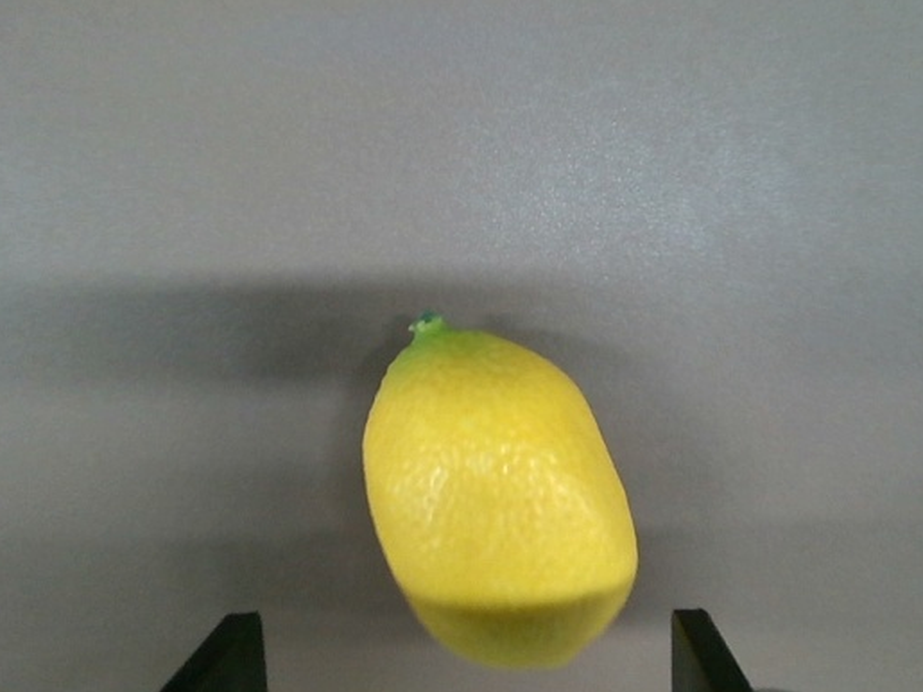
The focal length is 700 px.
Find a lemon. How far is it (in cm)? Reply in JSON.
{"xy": [500, 513], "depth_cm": 15.1}
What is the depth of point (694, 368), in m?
0.206
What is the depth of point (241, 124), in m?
0.193
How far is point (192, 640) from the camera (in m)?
0.218
